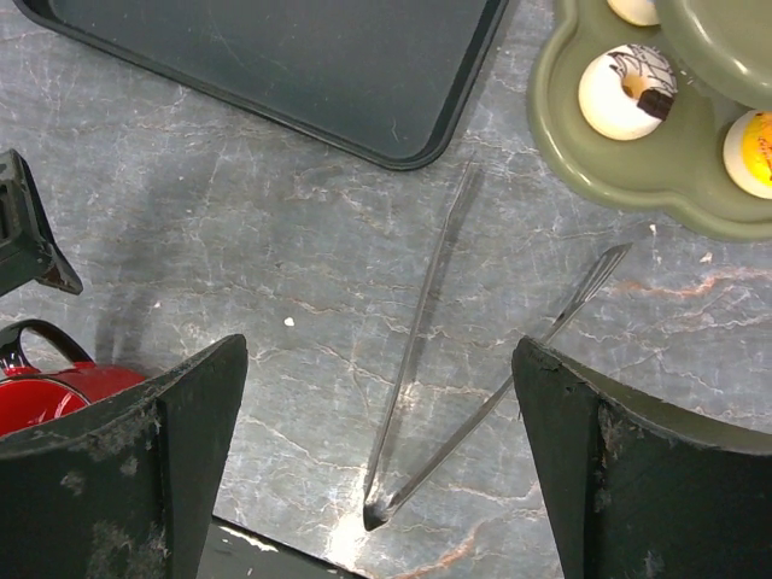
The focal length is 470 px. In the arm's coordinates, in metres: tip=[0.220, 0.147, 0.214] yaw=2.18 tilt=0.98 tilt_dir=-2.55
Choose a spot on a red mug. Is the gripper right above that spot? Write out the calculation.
Red mug: pixel (36, 397)
Going straight down, the gripper lands at: (373, 340)
Gap right in the image: about -0.200 m
Gap up in the image: about -0.031 m
Image right, in the arm's axes = (cos(yaw), sin(yaw)) = (cos(2.18), sin(2.18)) = (-0.572, 0.820)
Image up, in the arm's axes = (-sin(yaw), cos(yaw)) = (-0.820, -0.572)
Move = gap right * image right + gap up * image up = -0.200 * (-0.572, 0.820) + (-0.031) * (-0.820, -0.572) = (0.140, -0.146) m
New position = tip + move = (0.220, 0.147) + (0.140, -0.146) = (0.360, 0.001) m
Length of the move = sqrt(0.140^2 + (-0.146)^2) = 0.202 m
Lined up (within 0.02 m)? 0.202 >= 0.02, so no
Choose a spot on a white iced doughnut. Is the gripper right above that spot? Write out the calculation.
White iced doughnut: pixel (629, 89)
Going straight down, the gripper lands at: (373, 340)
Gap right in the image: about 0.188 m
Gap up in the image: about 0.180 m
Image right, in the arm's axes = (cos(yaw), sin(yaw)) = (cos(2.18), sin(2.18)) = (-0.572, 0.820)
Image up, in the arm's axes = (-sin(yaw), cos(yaw)) = (-0.820, -0.572)
Move = gap right * image right + gap up * image up = 0.188 * (-0.572, 0.820) + 0.180 * (-0.820, -0.572) = (-0.255, 0.051) m
New position = tip + move = (0.220, 0.147) + (-0.255, 0.051) = (-0.035, 0.198) m
Length of the move = sqrt((-0.255)^2 + 0.051^2) = 0.260 m
Lined up (within 0.02 m)? 0.260 >= 0.02, so no
